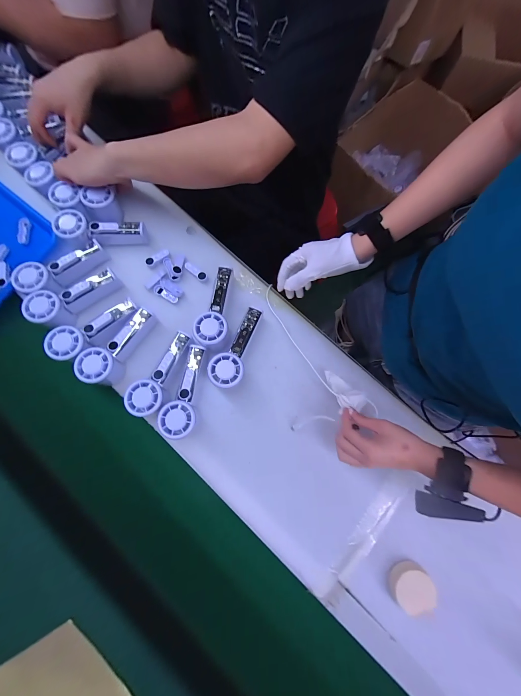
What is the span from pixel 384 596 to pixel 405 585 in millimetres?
47

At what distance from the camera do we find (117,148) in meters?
0.414

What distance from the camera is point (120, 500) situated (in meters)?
0.553

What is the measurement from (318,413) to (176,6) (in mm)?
794

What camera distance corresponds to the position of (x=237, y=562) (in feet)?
1.842

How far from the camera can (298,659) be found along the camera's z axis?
1.784 ft

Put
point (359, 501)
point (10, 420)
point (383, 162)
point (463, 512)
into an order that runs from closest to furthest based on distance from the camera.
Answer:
point (463, 512) → point (359, 501) → point (10, 420) → point (383, 162)

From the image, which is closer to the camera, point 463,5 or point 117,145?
point 117,145

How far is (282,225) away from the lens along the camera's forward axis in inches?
29.59

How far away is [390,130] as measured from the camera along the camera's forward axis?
1.237m

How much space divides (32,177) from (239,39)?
44.8 centimetres

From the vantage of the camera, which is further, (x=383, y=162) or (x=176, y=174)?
(x=383, y=162)

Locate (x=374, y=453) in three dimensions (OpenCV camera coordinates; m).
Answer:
(0.157, 0.144, 0.359)

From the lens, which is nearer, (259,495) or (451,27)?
(259,495)

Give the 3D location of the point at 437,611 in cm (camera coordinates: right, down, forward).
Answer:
(27.1, 40.4, 40.2)

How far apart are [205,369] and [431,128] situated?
1.633 meters

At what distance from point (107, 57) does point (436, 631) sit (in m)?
1.112

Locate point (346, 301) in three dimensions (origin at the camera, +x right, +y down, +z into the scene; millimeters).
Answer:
(195, -107, 599)

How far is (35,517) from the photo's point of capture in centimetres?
44.1

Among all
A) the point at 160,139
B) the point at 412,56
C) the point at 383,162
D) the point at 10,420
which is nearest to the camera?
the point at 160,139

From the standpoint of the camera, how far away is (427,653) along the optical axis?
0.410m

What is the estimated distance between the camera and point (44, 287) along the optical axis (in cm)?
45.4

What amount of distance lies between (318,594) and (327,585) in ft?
0.066
